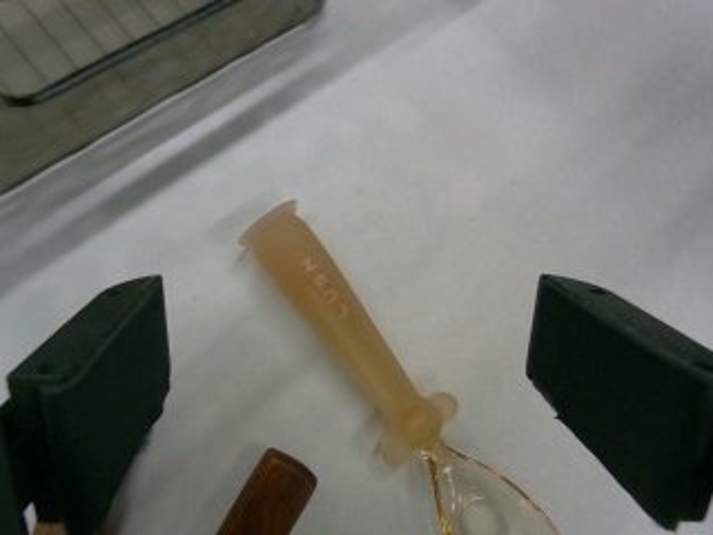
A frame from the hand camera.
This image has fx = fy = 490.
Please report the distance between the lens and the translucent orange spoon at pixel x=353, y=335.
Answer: 0.140m.
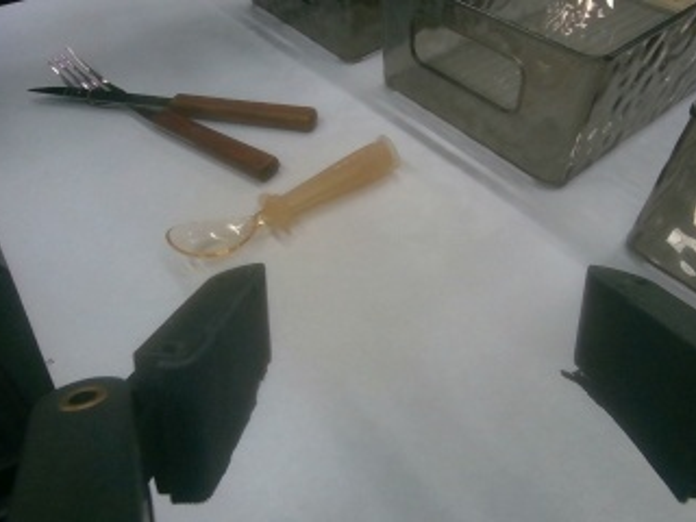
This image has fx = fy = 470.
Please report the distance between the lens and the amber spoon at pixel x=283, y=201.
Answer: 0.250m.
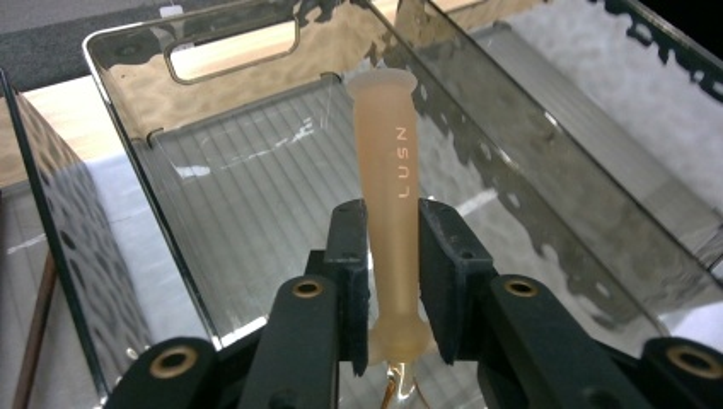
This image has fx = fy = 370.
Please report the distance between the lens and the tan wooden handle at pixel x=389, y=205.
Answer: 0.086m.
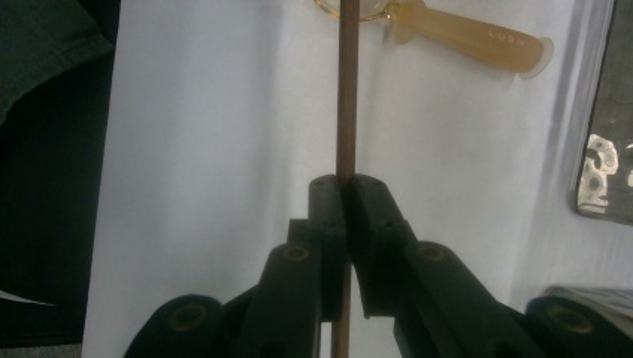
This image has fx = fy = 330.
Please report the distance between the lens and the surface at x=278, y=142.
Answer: 0.150m.
